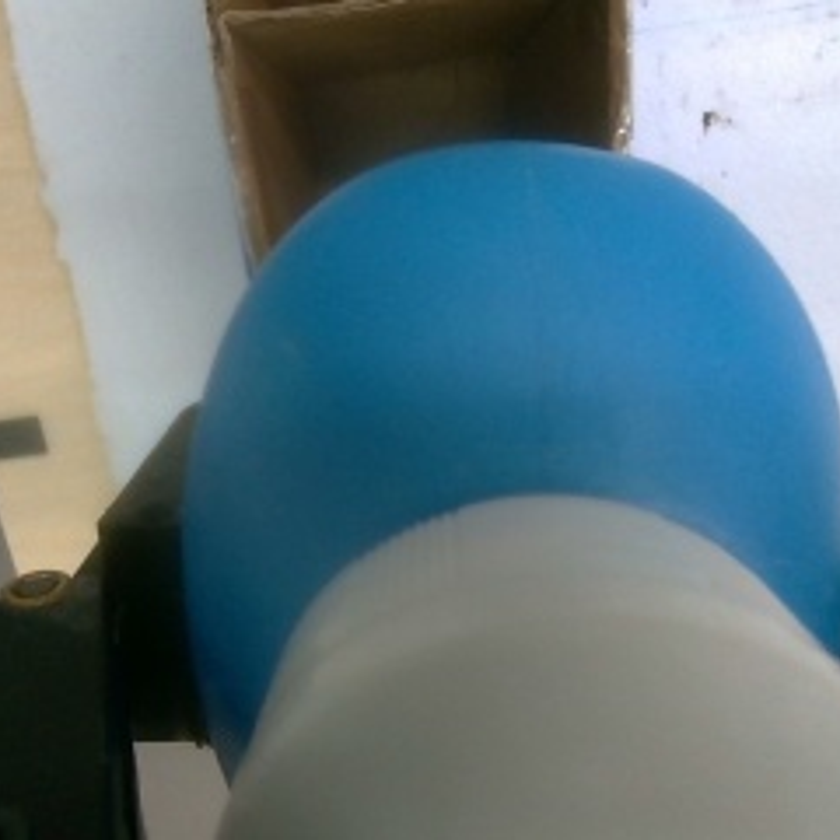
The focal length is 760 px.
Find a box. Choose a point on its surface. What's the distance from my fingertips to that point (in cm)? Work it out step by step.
Where the fingertips would meet: pixel (453, 470), depth ≈ 11.4 cm
Box: pixel (456, 68), depth ≈ 32.8 cm
Ahead = object depth - fingertip depth = 32.8 - 11.4 = 21.4 cm
Right of the fingertips ≈ 2.0 cm
Down from the fingertips ≈ -16.0 cm
Distance = √(ahead² + right² + down²) = √(21.4² + 2.0² + (-16.0)²) = 26.8 cm
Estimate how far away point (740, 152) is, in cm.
34.0
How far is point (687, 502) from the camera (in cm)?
7.8
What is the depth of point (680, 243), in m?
0.085
